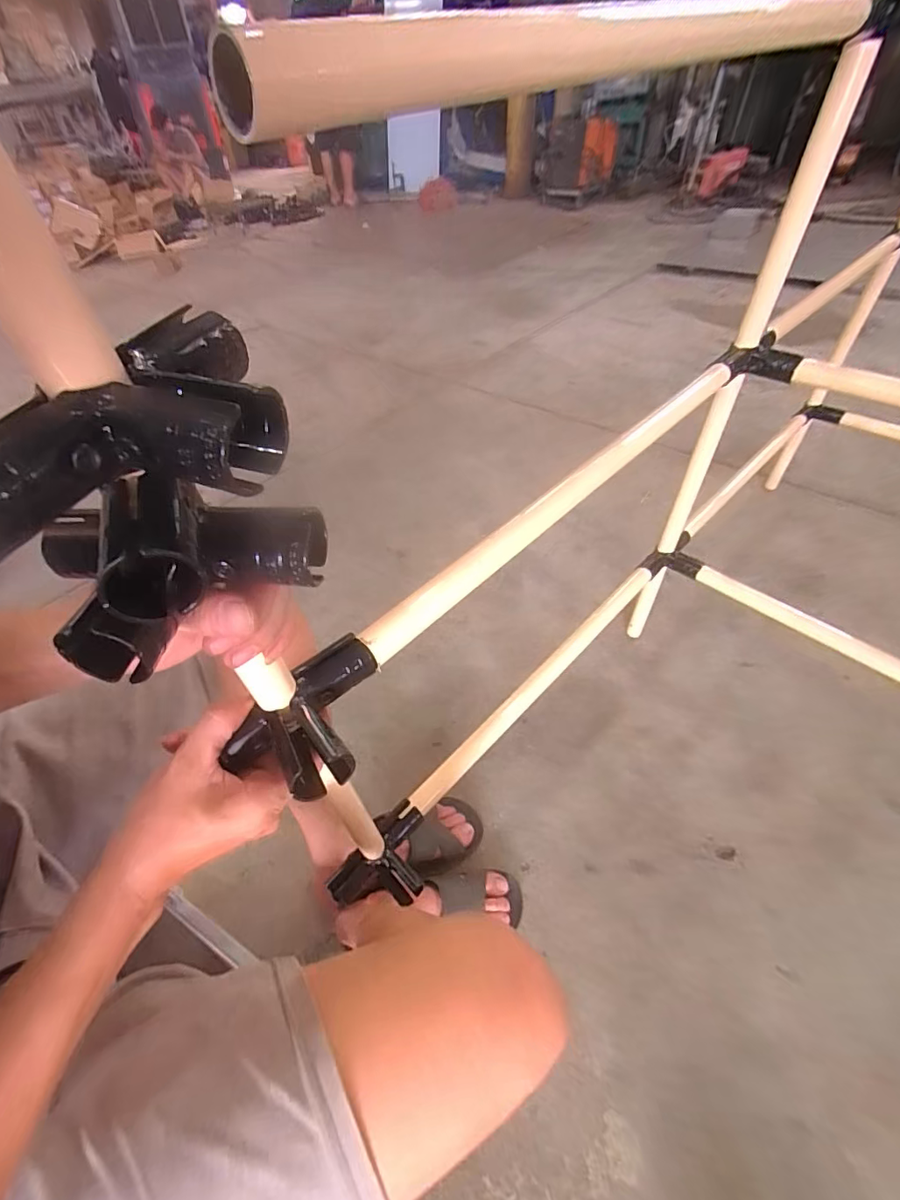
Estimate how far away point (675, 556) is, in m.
0.842
